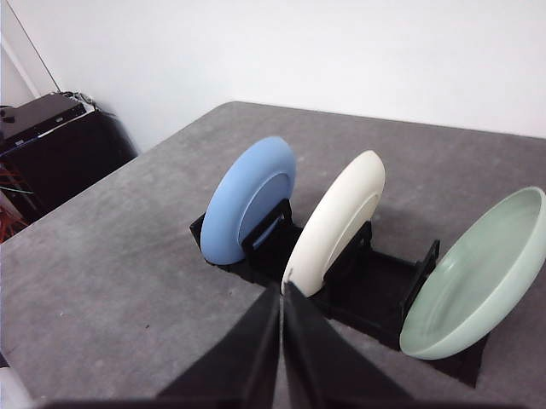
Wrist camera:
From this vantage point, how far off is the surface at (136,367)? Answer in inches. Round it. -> about 19 in
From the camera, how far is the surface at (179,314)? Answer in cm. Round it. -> about 54 cm
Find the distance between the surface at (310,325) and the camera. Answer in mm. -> about 94 mm
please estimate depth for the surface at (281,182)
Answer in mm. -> about 539 mm
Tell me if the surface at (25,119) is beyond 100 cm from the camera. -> yes
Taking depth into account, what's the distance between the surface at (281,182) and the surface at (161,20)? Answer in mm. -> about 831 mm
